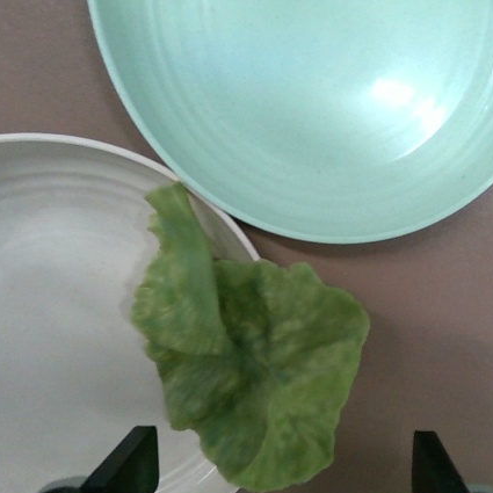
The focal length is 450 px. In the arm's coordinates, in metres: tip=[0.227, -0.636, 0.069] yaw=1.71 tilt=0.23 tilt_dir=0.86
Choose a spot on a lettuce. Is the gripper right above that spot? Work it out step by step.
Lettuce: at (254, 371)
Spot straight below the gripper: (280, 414)
Offset right in the picture: about -0.010 m
Offset up in the picture: about 0.009 m
Picture right, in the arm's axes = (cos(yaw), sin(yaw)) = (cos(1.71), sin(1.71)) = (-0.139, 0.990)
Picture up, in the arm's axes = (-sin(yaw), cos(yaw)) = (-0.990, -0.139)
Move = offset right * picture right + offset up * picture up = -0.010 * (-0.139, 0.990) + 0.009 * (-0.990, -0.139) = (-0.008, -0.011) m
Target = tip + move = (0.227, -0.636) + (-0.008, -0.011) = (0.219, -0.647) m
Distance to move = sqrt((-0.008)^2 + (-0.011)^2) = 0.014 m
Lined up (within 0.02 m)? 0.014 < 0.02, so yes
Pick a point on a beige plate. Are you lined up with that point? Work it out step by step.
Beige plate: at (34, 349)
Spot straight below the gripper: (280, 414)
Offset right in the picture: about -0.111 m
Offset up in the picture: about 0.022 m
Picture right, in the arm's axes = (cos(yaw), sin(yaw)) = (cos(1.71), sin(1.71)) = (-0.139, 0.990)
Picture up, in the arm's axes = (-sin(yaw), cos(yaw)) = (-0.990, -0.139)
Move = offset right * picture right + offset up * picture up = -0.111 * (-0.139, 0.990) + 0.022 * (-0.990, -0.139) = (-0.006, -0.113) m
Target = tip + move = (0.227, -0.636) + (-0.006, -0.113) = (0.221, -0.749) m
Distance to move = sqrt((-0.006)^2 + (-0.113)^2) = 0.113 m
Lined up (within 0.02 m)? 0.113 >= 0.02, so no
